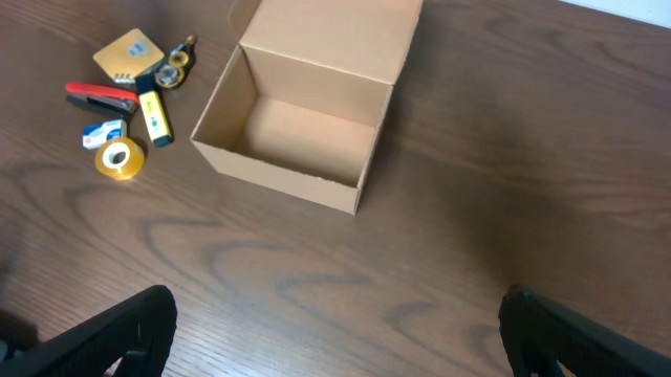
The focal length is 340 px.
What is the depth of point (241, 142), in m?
0.47
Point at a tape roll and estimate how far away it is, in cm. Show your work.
Pixel: (120, 156)
Opposite edges: (104, 174), (135, 144)
Size in pixels = √((135 - 104)² + (174 - 144)²) = 43 px
True size ≈ 5.4 cm
Depth = focal length · true size / size in pixels = 340 · 5.4 / 43 = 42.7 cm
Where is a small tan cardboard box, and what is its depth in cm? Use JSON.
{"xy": [285, 135], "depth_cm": 47.3}
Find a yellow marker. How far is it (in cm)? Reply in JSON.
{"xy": [150, 101], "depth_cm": 47.5}
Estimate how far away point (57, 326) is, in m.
0.40
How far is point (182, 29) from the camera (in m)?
0.54
